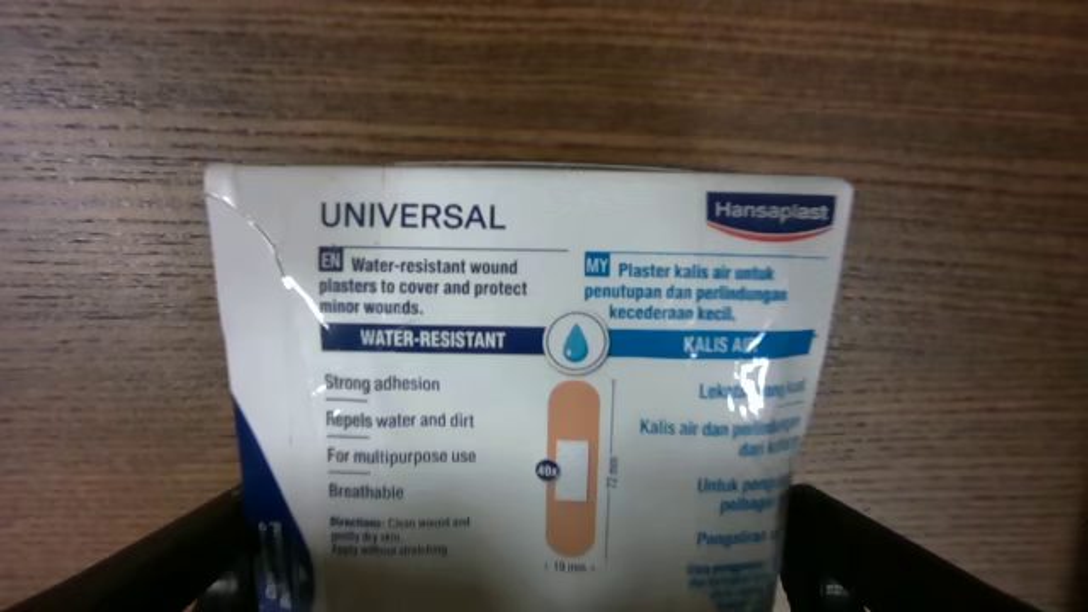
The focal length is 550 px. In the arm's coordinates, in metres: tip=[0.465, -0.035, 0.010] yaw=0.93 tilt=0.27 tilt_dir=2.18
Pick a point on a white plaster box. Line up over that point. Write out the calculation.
White plaster box: at (529, 391)
Spot straight below the gripper: (537, 506)
Offset right in the image ~ -0.002 m
Offset up in the image ~ 0.028 m
Image right, in the arm's axes = (cos(yaw), sin(yaw)) = (cos(0.93), sin(0.93)) = (0.598, 0.802)
Image up, in the arm's axes = (-sin(yaw), cos(yaw)) = (-0.802, 0.598)
Move = offset right * image right + offset up * image up = -0.002 * (0.598, 0.802) + 0.028 * (-0.802, 0.598) = (-0.024, 0.015) m
New position = tip + move = (0.465, -0.035) + (-0.024, 0.015) = (0.441, -0.020) m
Length of the move = sqrt((-0.024)**2 + 0.015**2) = 0.028 m
Lined up before moving (within 0.02 m)? 0.028 >= 0.02, so no
